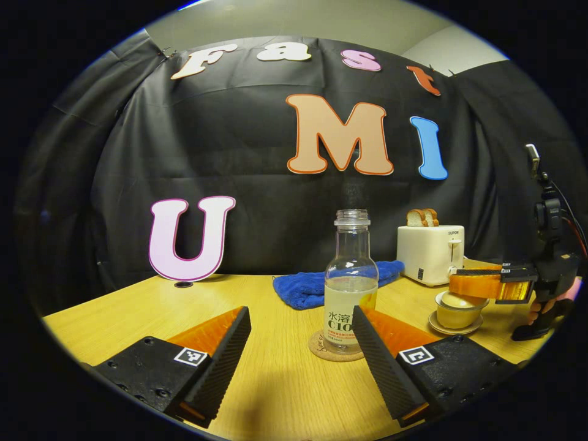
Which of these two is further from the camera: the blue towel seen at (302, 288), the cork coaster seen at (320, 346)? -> the blue towel
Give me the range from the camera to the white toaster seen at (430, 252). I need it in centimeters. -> 37.2 cm
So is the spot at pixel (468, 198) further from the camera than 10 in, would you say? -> yes
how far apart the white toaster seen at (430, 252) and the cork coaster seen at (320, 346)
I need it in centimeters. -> 34.8 cm
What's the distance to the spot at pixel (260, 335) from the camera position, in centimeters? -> 23.9 cm
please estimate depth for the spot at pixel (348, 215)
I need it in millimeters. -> 201 mm
